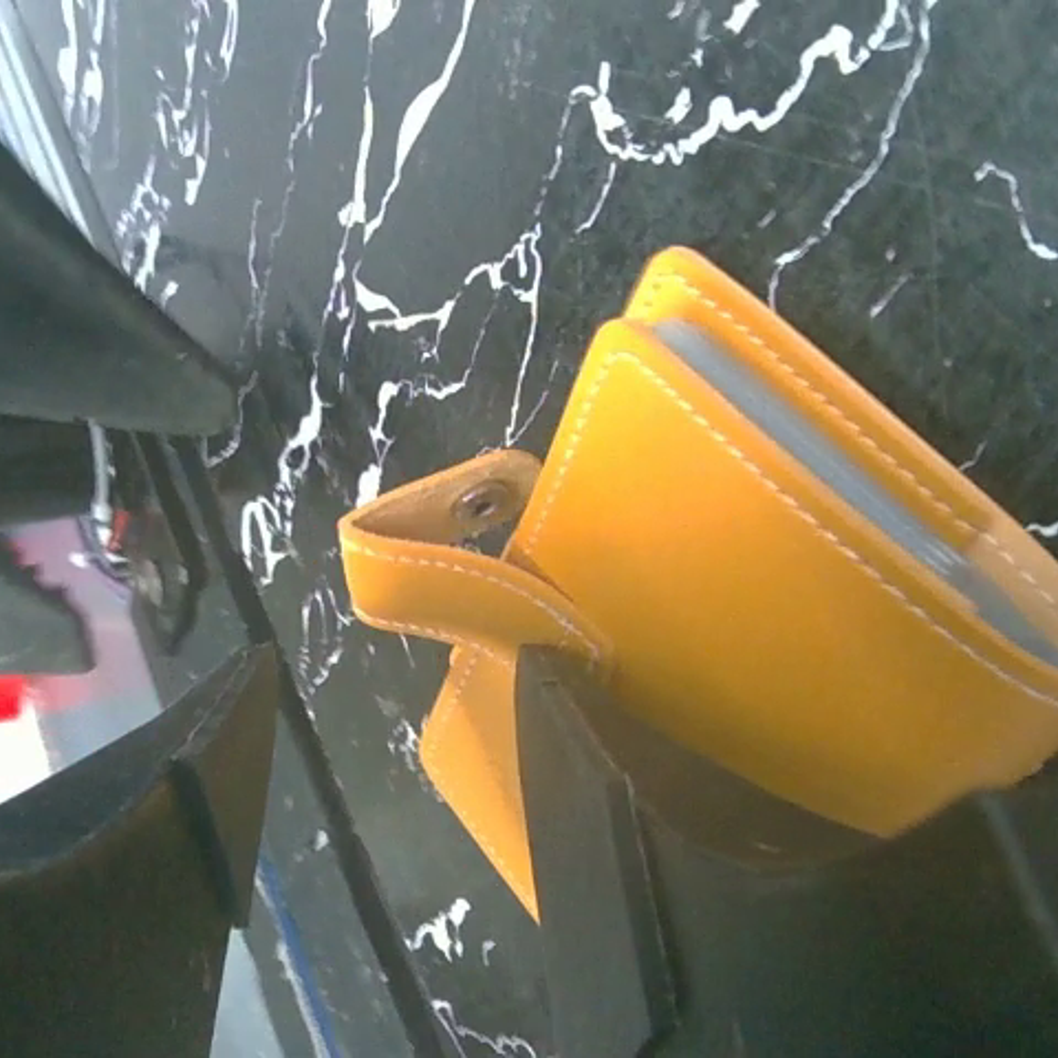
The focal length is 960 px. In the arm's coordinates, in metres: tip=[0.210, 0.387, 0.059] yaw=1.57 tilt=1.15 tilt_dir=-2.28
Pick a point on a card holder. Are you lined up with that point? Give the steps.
Card holder: pixel (812, 605)
Spot straight below the gripper: (420, 655)
Gap right in the picture ~ 0.054 m
Gap up in the picture ~ 0.020 m
Picture right, in the arm's axes = (cos(yaw), sin(yaw)) = (cos(1.57), sin(1.57)) = (0.001, 1.000)
Picture up, in the arm's axes = (-sin(yaw), cos(yaw)) = (-1.000, 0.001)
Move = gap right * picture right + gap up * picture up = 0.054 * (0.001, 1.000) + 0.020 * (-1.000, 0.001) = (-0.020, 0.054) m
Target = tip + move = (0.210, 0.387) + (-0.020, 0.054) = (0.190, 0.441) m
Length of the move = sqrt((-0.020)**2 + 0.054**2) = 0.058 m
Lined up (within 0.02 m)? 0.058 >= 0.02, so no
